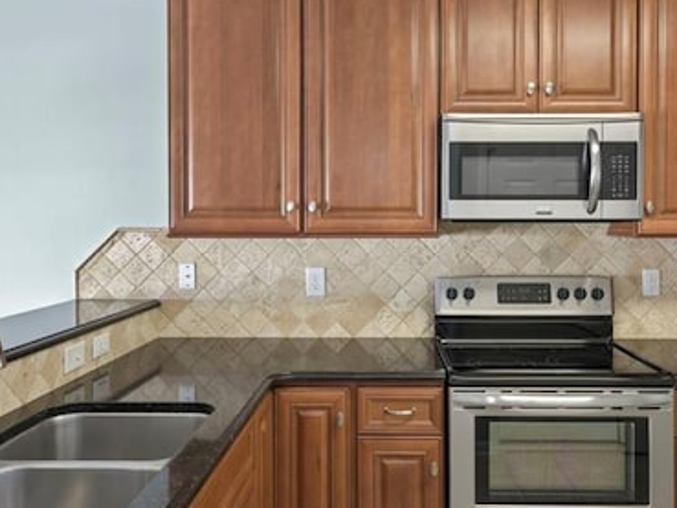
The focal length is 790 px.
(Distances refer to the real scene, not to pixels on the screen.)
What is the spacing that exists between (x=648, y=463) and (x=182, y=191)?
186 centimetres

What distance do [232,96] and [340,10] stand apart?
0.50 m

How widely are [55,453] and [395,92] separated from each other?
167 cm

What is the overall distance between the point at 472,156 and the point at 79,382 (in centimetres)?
151

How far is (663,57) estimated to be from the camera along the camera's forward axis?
2.83 metres

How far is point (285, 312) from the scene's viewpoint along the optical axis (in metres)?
3.33

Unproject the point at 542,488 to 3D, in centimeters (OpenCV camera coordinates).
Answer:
(66, 76, 252)

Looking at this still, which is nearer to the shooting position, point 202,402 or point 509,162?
point 202,402

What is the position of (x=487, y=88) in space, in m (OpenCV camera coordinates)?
(0.54, -0.60, 2.88)

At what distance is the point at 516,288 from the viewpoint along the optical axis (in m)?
3.16

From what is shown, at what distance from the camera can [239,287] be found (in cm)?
335

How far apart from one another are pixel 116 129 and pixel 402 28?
51.1 inches

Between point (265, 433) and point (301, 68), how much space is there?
1317 mm

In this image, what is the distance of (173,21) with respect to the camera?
2.94 metres

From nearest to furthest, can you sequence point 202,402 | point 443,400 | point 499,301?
point 202,402 → point 443,400 → point 499,301

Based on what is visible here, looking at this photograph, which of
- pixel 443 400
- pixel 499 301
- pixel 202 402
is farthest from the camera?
pixel 499 301

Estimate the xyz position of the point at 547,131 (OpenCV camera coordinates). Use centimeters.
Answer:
(74, -43, 281)

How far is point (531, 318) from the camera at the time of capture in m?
3.15

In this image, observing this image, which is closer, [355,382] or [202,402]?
[202,402]

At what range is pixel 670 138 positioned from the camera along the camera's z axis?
9.24 ft

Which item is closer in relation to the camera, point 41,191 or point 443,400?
point 443,400

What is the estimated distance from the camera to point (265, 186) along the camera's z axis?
294 cm

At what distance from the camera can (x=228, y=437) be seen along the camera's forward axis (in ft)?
6.01
